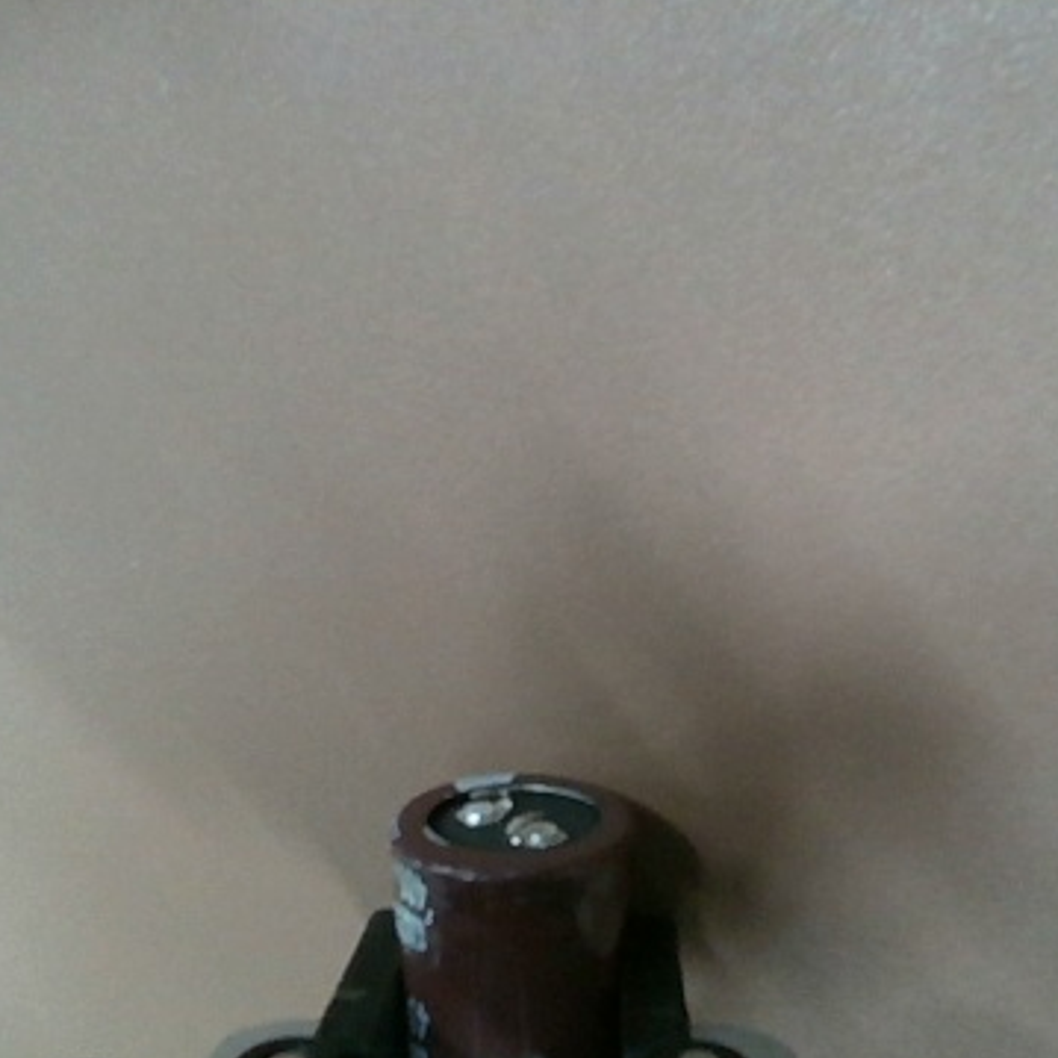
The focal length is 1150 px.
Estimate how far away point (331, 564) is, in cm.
16.3
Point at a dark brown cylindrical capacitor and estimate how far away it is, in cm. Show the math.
Position in the image: (511, 862)
Opposite edges: (411, 1028), (614, 1028)
Size in pixels = 614 - 411 = 203 px
Actual size: about 2.4 cm
Distance from the camera = focal length * actual size / size in pixels = 1150 * 2.4 / 203 = 13.6 cm
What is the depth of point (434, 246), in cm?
14.6
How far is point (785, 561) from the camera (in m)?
0.140
